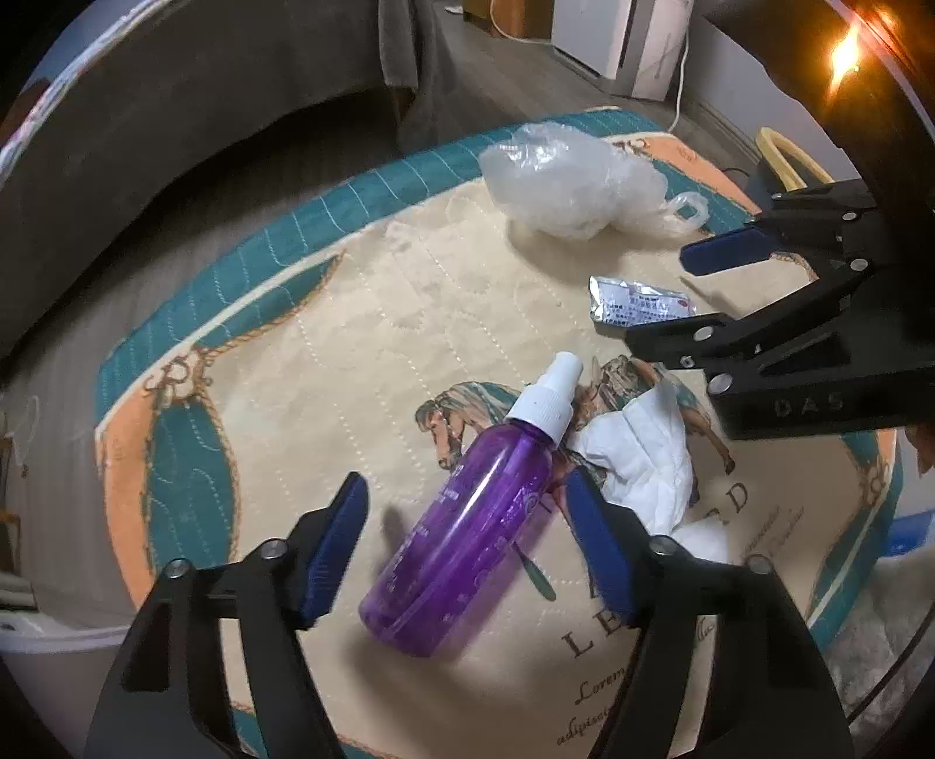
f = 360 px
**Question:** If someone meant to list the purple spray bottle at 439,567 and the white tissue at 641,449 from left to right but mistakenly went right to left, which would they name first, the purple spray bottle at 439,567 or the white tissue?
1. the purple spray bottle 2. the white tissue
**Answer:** 2

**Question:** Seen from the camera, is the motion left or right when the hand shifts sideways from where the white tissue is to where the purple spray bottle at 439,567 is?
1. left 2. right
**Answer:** 1

